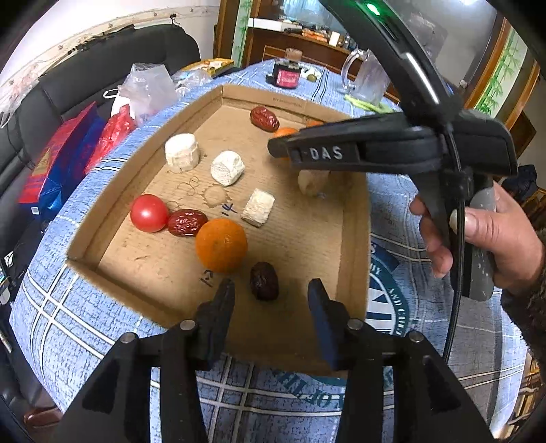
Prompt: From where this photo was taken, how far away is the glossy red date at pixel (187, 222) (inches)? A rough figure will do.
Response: approx. 6 inches

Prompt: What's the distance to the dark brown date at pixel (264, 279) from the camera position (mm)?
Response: approx. 135 millimeters

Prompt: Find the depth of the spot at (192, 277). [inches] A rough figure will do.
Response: approx. 6 inches

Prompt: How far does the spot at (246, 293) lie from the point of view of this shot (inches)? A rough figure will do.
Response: approx. 6 inches

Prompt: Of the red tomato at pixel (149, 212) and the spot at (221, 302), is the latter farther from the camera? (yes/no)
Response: no

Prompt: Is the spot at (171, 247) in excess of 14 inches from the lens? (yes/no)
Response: no

